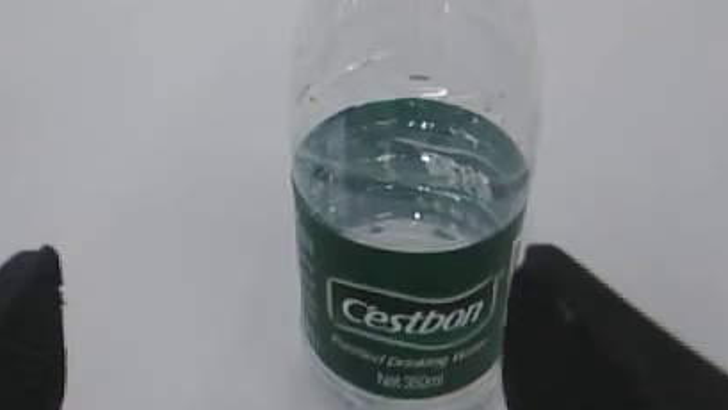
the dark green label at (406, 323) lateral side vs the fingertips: right
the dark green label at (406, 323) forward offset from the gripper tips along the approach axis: 7.0 centimetres
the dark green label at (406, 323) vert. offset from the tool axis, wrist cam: 6.6 centimetres down
